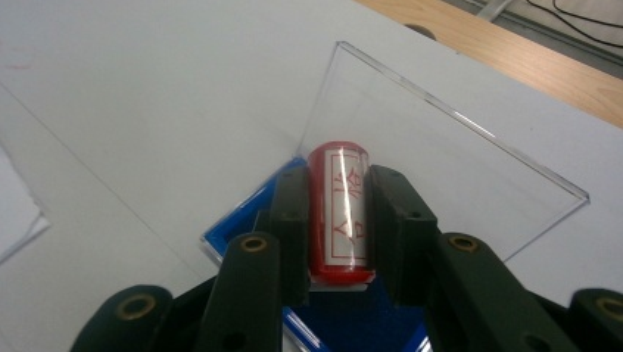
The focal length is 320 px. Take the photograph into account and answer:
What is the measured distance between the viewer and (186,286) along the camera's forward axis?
195mm

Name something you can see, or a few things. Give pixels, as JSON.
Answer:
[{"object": "red stamp", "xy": [338, 212]}]

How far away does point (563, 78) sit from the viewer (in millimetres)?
314

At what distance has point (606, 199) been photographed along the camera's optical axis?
0.762ft

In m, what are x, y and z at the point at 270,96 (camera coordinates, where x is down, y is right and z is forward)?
(-0.067, -0.035, 0.269)

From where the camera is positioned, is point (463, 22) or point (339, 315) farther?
point (463, 22)

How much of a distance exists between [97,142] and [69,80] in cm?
7.9

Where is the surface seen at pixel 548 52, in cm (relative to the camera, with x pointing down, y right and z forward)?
(-12.9, 24.8, 33.3)

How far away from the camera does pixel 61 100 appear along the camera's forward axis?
0.860 feet

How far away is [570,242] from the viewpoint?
0.217 meters

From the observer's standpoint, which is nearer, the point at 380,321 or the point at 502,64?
the point at 380,321

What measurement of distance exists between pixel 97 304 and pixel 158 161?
0.330 ft

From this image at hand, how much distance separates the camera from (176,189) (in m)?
0.226

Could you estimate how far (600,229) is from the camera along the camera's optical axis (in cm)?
22.2

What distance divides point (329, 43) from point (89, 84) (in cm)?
21.6

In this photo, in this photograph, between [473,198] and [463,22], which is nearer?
[473,198]

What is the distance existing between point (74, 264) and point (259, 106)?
0.551ft

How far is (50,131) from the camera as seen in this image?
9.73 inches
